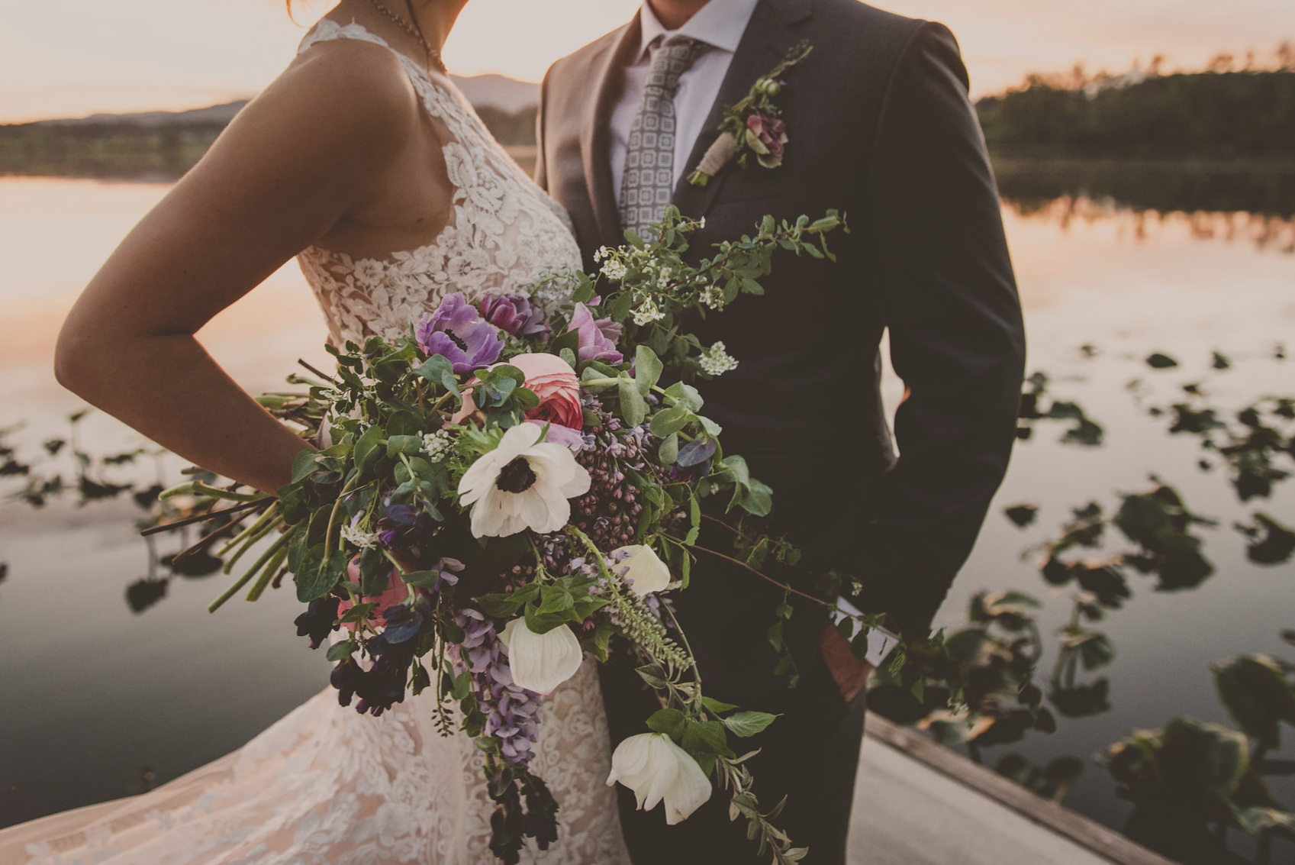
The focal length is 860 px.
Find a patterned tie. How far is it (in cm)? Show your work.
Location: (654, 137)
Edge pixels: (636, 234), (678, 37)
Span in pixels = √((678 - 636)² + (234 - 37)²) = 201 px
Actual span ≈ 19.5 cm
Depth = focal length × actual span / span in pixels = 860 × 19.5 / 201 = 83.4 cm
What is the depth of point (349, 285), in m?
0.710
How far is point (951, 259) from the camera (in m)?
0.745
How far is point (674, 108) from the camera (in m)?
0.848
